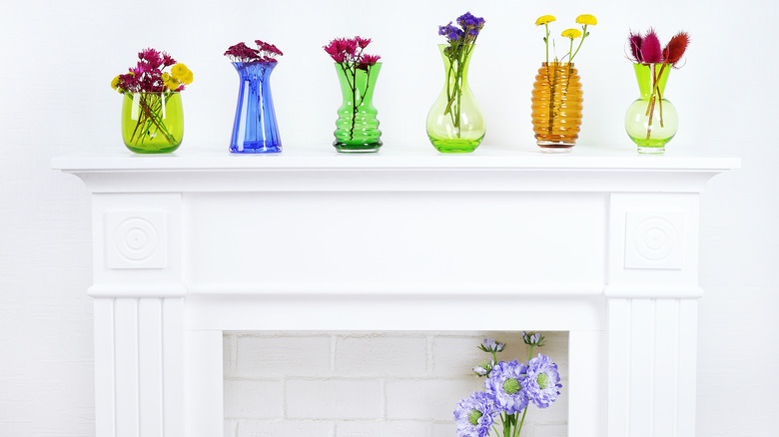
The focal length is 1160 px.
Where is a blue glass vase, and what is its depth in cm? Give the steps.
Position in the image: (255, 111)
Opposite edges: (254, 62), (256, 153)
Span in pixels = √((256 - 254)² + (153 - 62)²) = 91 px
Actual span ≈ 17.9 cm
Distance from the camera = focal length × actual span / span in pixels = 1160 × 17.9 / 91 = 228.2 cm
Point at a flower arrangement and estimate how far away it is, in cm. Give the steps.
Position in the image: (458, 59)
Opposite edges: (457, 137), (465, 12)
Span in pixels = √((465 - 457)² + (137 - 12)²) = 125 px
Actual span ≈ 24.4 cm
Distance from the camera = focal length × actual span / span in pixels = 1160 × 24.4 / 125 = 226.4 cm
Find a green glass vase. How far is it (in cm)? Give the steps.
Position in the image: (455, 107)
Opposite edges: (455, 152), (460, 46)
Span in pixels = √((460 - 455)² + (152 - 46)²) = 106 px
Actual span ≈ 20.8 cm
Distance from the camera = focal length × actual span / span in pixels = 1160 × 20.8 / 106 = 227.6 cm
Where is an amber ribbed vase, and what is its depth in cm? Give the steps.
Position in the image: (556, 107)
Opposite edges: (554, 152), (557, 62)
Span in pixels = √((557 - 554)² + (152 - 62)²) = 90 px
Actual span ≈ 18.0 cm
Distance from the camera = focal length × actual span / span in pixels = 1160 × 18.0 / 90 = 232.0 cm
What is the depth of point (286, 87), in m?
2.475
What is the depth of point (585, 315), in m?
2.253
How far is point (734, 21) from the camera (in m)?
2.467
